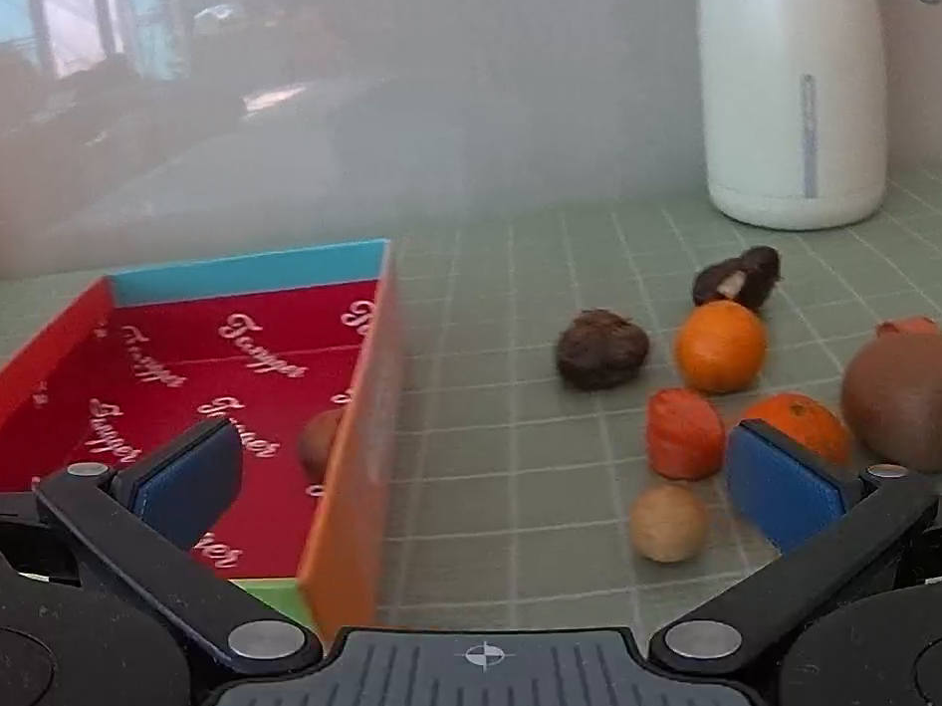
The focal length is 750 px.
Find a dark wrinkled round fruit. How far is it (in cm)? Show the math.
Position in the image: (598, 351)
Opposite edges: (562, 333), (639, 372)
Apparent size = sqrt((639 - 562)**2 + (372 - 333)**2) = 86 px
Real size ~ 3.7 cm
Distance = focal length * real size / apparent size = 750 * 3.7 / 86 = 32.3 cm
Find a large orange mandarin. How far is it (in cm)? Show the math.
Position in the image: (721, 347)
Opposite edges: (720, 300), (720, 392)
Apparent size = 392 - 300 = 92 px
Real size ~ 3.7 cm
Distance = focal length * real size / apparent size = 750 * 3.7 / 92 = 30.2 cm
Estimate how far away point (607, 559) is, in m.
0.214
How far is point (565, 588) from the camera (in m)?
0.204
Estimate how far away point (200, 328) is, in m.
0.366
